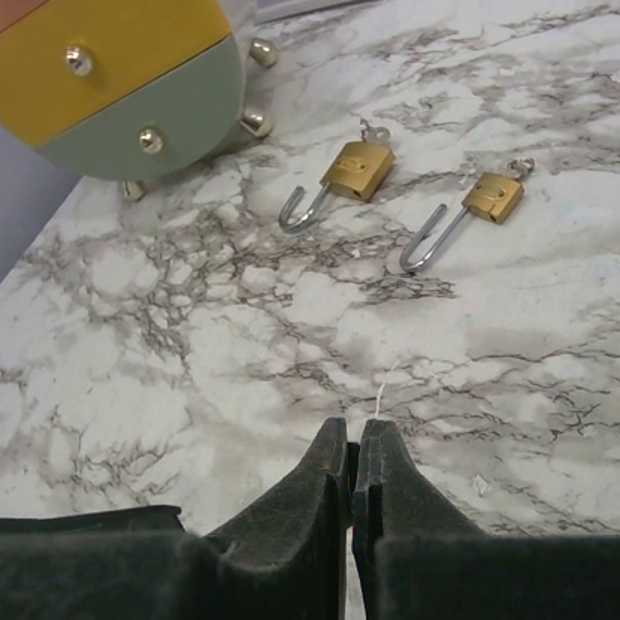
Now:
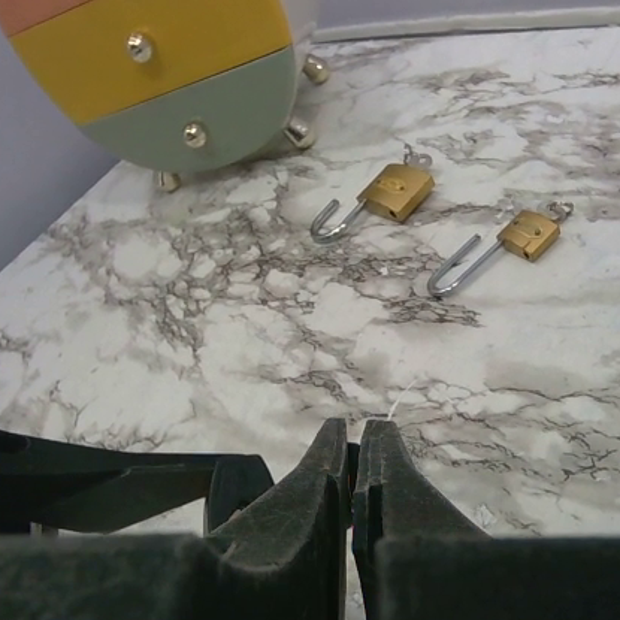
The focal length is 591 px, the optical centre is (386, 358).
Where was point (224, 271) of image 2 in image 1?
[201, 274]
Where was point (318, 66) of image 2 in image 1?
[265, 49]
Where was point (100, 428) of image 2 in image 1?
[104, 447]
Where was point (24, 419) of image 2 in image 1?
[30, 448]
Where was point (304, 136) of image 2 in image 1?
[260, 125]
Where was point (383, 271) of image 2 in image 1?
[355, 253]
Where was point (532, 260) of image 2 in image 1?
[500, 223]
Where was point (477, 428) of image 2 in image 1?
[463, 399]
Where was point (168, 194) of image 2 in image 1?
[135, 203]
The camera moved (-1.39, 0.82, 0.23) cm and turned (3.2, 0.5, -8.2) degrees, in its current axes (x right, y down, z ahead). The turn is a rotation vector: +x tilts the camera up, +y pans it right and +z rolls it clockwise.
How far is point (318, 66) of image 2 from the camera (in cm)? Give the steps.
In image 1: (265, 49)
Lens distortion: small
Corrected for the turn = (265, 49) rotated by (-3.2, -0.5, 8.2) degrees = (305, 75)
Shift in x = 305 - 318 = -13 px
Pixels from centre = 305 - 386 = -81 px
Depth = (focal length × move right - pixels from centre × move ahead) / shift = (591 × (-1.39) - (-81) × 0.23) / (-13) = (-821.49 - (-18.63)) / (-13) = -802.86 / (-13) = 61.8 cm
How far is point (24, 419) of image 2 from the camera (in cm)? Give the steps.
In image 1: (30, 448)
Lens distortion: small
Corrected for the turn = (30, 448) rotated by (-3.2, -0.5, 8.2) degrees = (8, 430)
Shift in x = 8 - 24 = -16 px
Pixels from centre = 8 - 386 = -378 px
Depth = (focal length × move right - pixels from centre × move ahead) / shift = (591 × (-1.39) - (-378) × 0.23) / (-16) = (-821.49 - (-86.94)) / (-16) = -734.55 / (-16) = 45.9 cm
